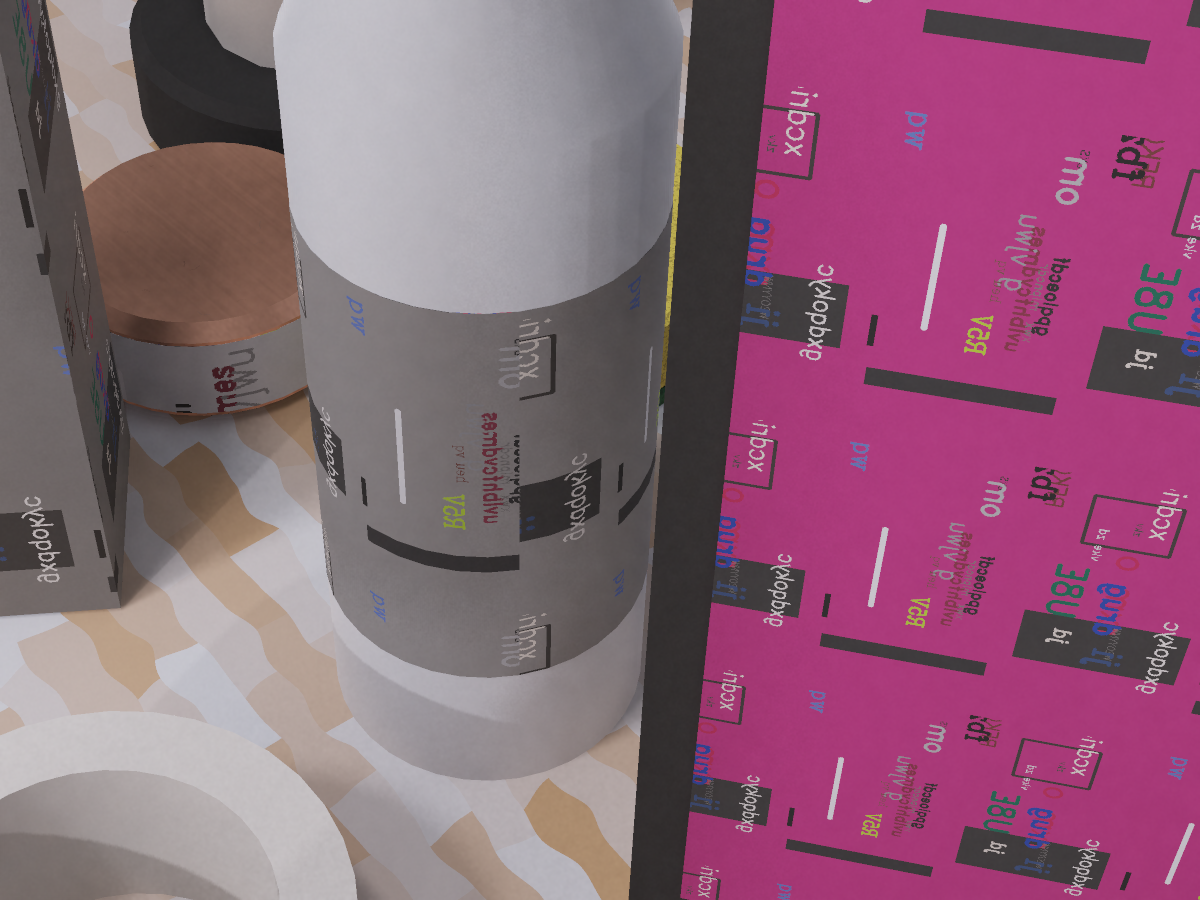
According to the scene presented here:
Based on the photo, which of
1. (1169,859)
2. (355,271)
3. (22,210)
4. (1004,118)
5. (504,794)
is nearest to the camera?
(1004,118)

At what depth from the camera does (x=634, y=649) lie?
49.6 cm

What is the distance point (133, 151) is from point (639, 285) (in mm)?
302

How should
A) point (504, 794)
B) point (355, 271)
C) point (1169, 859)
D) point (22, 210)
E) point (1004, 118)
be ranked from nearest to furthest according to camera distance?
1. point (1004, 118)
2. point (1169, 859)
3. point (355, 271)
4. point (22, 210)
5. point (504, 794)

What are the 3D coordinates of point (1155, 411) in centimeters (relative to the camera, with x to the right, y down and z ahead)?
(6.8, -0.5, 25.6)

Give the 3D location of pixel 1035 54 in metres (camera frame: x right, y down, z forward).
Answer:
(0.047, -0.043, 0.223)

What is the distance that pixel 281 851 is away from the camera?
422 mm

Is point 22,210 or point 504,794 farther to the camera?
point 504,794

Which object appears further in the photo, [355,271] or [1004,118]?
[355,271]

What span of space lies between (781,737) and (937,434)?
71 millimetres

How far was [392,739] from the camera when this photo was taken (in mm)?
493

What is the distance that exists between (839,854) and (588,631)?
0.14m

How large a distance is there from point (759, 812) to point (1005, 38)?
0.15 metres

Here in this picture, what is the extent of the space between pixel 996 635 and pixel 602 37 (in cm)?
13.1

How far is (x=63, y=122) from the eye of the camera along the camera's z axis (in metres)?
0.48

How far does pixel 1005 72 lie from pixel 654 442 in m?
0.23

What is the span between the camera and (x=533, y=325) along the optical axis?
38.9 cm

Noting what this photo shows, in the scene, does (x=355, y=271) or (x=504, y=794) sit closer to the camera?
(x=355, y=271)

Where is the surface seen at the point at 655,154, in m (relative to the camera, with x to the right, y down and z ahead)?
(0.010, -0.054, 0.382)

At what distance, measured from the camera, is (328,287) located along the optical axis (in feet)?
1.30

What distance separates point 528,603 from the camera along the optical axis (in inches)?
17.63

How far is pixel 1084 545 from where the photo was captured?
27.5 centimetres

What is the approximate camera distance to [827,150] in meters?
0.24
